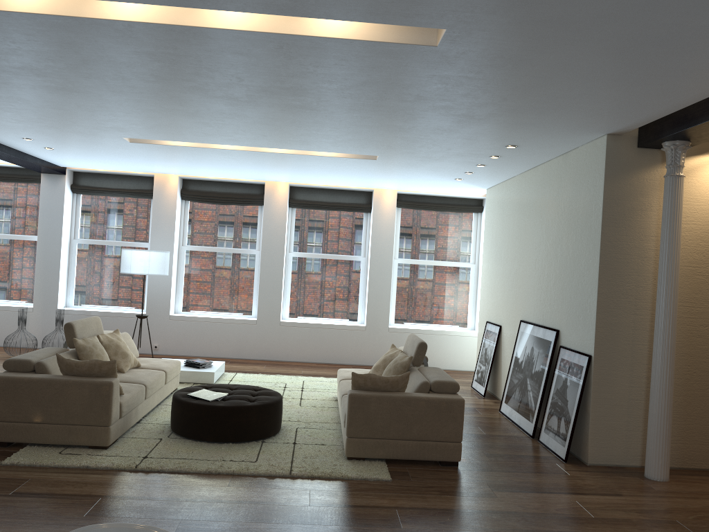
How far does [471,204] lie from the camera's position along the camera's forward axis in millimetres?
10829

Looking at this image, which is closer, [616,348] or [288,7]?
[288,7]

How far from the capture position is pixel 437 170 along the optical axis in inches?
319

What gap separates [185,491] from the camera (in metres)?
4.34

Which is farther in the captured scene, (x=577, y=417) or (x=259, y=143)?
(x=259, y=143)

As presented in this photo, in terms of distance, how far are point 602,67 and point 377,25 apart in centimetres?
144

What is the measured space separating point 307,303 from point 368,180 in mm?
2588

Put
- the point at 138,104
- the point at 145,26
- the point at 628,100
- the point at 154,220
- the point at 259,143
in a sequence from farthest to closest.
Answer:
1. the point at 154,220
2. the point at 259,143
3. the point at 138,104
4. the point at 628,100
5. the point at 145,26

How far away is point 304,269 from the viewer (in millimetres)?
10714

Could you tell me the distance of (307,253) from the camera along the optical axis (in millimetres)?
10747

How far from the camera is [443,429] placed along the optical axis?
523 centimetres

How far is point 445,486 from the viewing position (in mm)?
4758

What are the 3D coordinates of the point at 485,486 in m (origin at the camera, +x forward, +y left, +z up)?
(4.82, -1.03, -1.73)

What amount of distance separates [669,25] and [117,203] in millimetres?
9344

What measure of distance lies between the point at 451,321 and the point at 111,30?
8.18 m

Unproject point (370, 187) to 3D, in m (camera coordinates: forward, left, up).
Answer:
(10.16, -0.27, 1.30)

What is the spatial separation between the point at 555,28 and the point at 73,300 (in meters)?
9.47

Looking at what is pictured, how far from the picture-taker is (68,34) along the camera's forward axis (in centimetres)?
384

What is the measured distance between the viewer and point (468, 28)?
3361mm

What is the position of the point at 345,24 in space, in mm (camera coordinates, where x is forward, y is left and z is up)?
(3633, 51, 1428)

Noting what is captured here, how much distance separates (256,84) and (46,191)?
6.97 meters

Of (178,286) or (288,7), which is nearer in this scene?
(288,7)

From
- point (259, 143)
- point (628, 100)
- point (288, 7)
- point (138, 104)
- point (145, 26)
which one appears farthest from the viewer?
point (259, 143)
